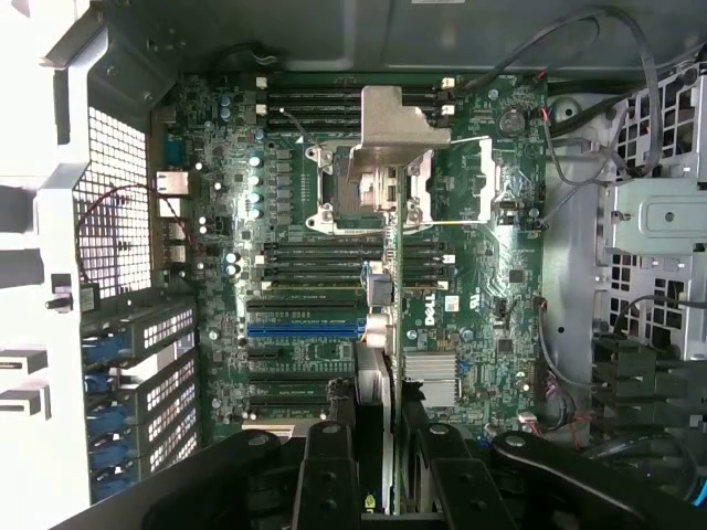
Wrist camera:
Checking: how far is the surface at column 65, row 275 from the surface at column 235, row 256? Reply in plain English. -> That's roughly 14.9 cm.
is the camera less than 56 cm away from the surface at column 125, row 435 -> Yes.
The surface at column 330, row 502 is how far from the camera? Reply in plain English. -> About 7.6 cm from the camera.
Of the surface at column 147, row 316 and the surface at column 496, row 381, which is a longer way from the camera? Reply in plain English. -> Farther: the surface at column 496, row 381
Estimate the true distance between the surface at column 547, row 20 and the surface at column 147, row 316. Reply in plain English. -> approx 30.7 cm
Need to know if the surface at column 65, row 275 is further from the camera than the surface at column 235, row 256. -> No.
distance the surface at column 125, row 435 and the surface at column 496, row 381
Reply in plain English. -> I get 27.8 cm.
